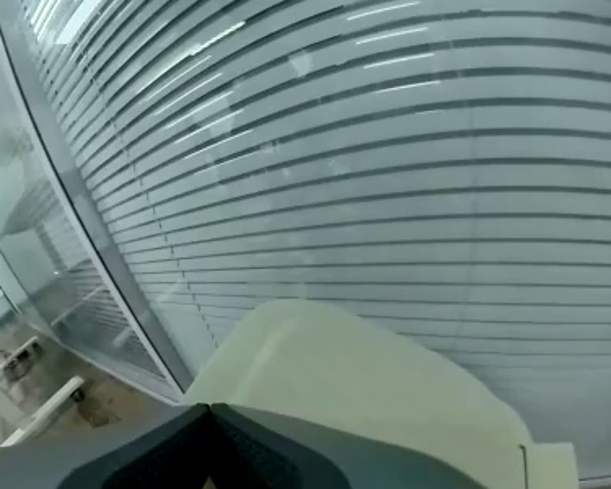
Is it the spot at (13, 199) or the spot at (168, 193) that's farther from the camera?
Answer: spot at (13, 199)
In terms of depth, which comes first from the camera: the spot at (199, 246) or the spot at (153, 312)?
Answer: spot at (199, 246)
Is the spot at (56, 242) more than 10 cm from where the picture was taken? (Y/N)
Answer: Y
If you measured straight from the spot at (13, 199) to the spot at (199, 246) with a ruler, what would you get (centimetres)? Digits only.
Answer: 56.8
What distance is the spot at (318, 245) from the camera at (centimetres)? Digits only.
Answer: 25.2
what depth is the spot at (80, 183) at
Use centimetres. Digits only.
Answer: 29.1
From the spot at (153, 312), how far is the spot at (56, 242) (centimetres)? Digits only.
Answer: 28.8
